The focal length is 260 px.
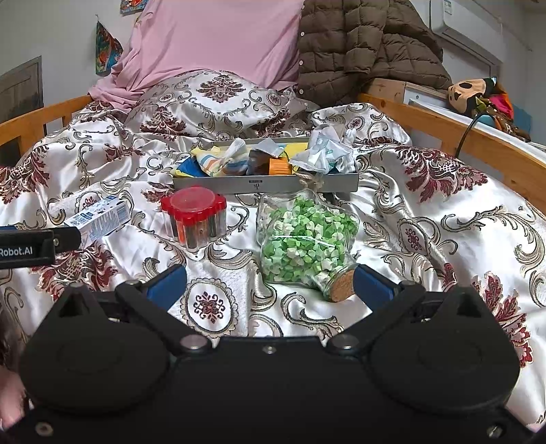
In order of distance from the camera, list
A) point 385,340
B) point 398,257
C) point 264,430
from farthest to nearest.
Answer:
1. point 398,257
2. point 385,340
3. point 264,430

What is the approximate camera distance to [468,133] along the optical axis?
400 millimetres

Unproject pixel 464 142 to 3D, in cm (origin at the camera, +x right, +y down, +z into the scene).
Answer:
(40.9, -17.2, 41.8)

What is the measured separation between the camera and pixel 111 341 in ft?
0.171

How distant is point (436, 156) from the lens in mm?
410

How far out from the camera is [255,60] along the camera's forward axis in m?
1.195

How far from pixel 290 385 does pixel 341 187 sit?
473 millimetres

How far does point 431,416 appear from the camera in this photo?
0.032 m

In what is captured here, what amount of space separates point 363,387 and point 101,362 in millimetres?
61

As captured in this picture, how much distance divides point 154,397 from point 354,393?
0.042 metres

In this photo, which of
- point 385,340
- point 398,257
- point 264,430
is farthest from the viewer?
point 398,257

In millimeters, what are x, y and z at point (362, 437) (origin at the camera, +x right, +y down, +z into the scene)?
(16, 39, 32)

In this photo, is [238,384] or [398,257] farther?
[398,257]

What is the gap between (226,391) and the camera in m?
0.044

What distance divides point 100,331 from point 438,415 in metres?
0.085

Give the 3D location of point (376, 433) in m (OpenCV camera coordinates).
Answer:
(0.019, 0.039, 0.032)

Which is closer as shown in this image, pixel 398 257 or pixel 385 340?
pixel 385 340

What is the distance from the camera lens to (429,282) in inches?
11.32

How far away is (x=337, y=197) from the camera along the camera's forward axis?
1.681 ft

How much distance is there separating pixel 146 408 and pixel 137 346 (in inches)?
0.76

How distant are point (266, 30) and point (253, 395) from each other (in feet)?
5.090

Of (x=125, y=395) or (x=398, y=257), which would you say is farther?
(x=398, y=257)

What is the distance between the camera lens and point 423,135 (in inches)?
23.90
